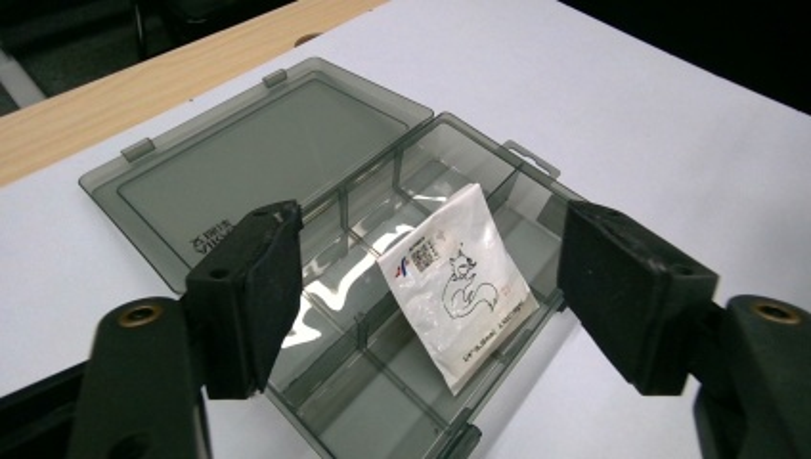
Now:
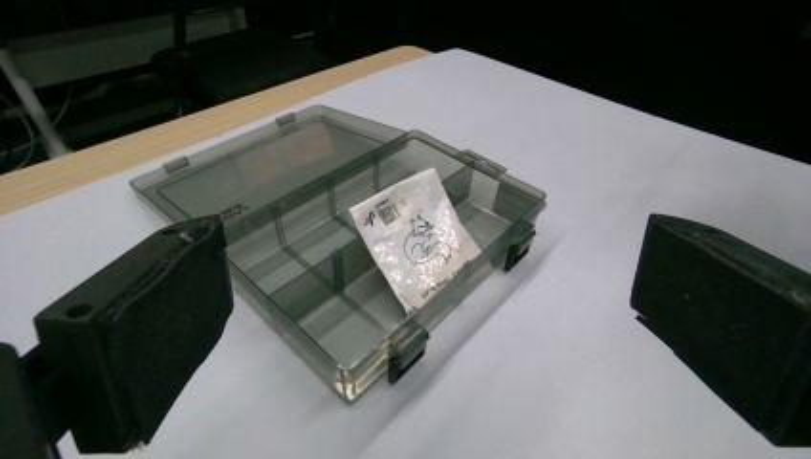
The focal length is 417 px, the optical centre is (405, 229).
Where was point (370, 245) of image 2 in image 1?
[402, 303]
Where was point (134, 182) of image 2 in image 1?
[85, 180]
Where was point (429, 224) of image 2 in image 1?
[471, 261]
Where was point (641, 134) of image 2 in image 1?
[703, 105]
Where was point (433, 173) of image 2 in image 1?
[477, 190]
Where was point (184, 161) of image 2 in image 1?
[149, 145]
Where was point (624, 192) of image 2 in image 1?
[687, 191]
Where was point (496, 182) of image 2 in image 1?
[547, 192]
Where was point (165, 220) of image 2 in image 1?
[131, 240]
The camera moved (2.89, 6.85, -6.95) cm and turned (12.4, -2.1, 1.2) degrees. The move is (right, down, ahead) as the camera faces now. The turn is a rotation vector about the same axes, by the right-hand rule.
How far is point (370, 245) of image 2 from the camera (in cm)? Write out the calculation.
Same point in image 1: (402, 303)
Lens distortion: small
Corrected for the turn = (402, 303) rotated by (-12.4, 2.1, -1.2) degrees = (420, 401)
Shift in y = 401 - 245 = 156 px
Pixels from centre = 401 - 229 = 172 px
Depth = (focal length * move down - pixels from centre * move ahead) / shift = (417 * 6.85 - 172 * (-6.95)) / 156 = (2856.45 - (-1195.4)) / 156 = 4051.85 / 156 = 26.0 cm
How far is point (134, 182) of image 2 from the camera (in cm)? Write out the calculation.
Same point in image 1: (85, 180)
Lens distortion: small
Corrected for the turn = (85, 180) rotated by (-12.4, 2.1, -1.2) degrees = (109, 277)
Shift in y = 277 - 182 = 95 px
Pixels from centre = 277 - 229 = 48 px
Depth = (focal length * move down - pixels from centre * move ahead) / shift = (417 * 6.85 - 48 * (-6.95)) / 95 = (2856.45 - (-333.6)) / 95 = 3190.05 / 95 = 33.6 cm
